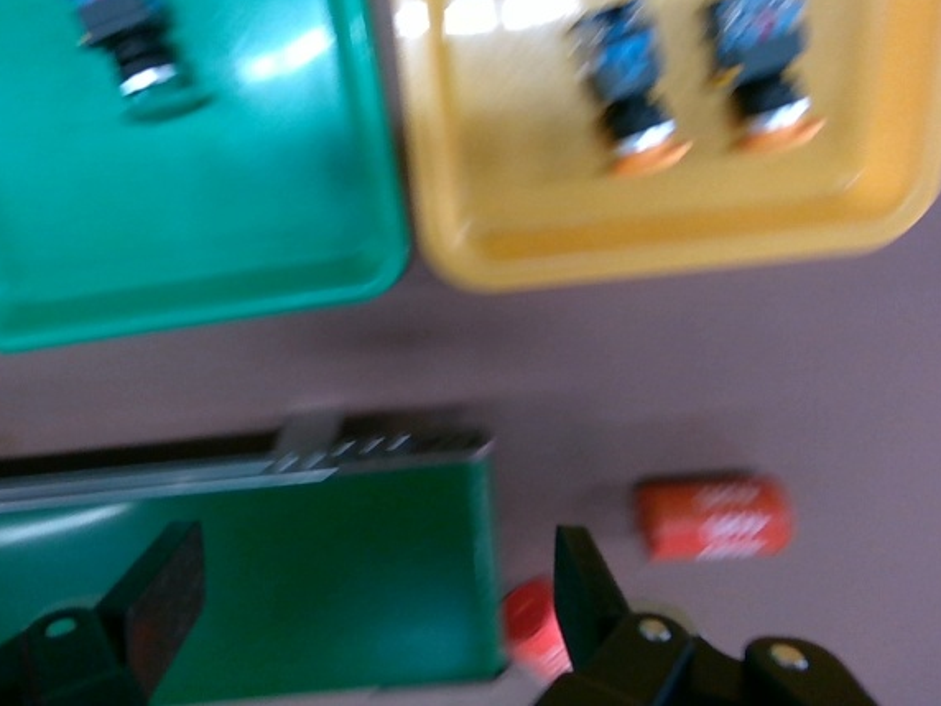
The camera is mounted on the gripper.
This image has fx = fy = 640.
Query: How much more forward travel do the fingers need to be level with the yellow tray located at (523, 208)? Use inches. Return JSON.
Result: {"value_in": 7.7}
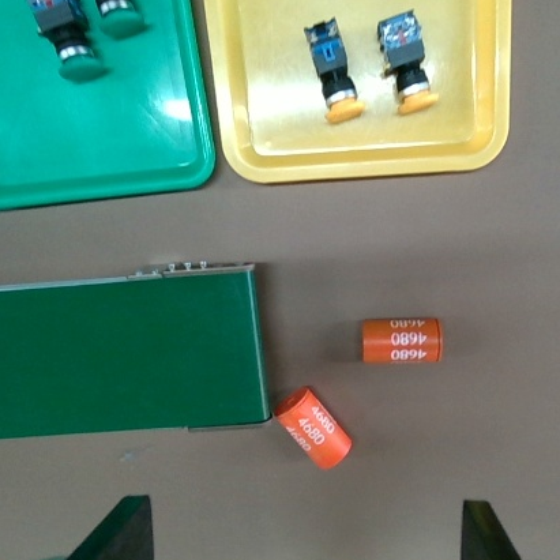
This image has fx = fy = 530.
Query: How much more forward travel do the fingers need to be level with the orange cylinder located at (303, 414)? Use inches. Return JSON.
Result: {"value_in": 14.9}
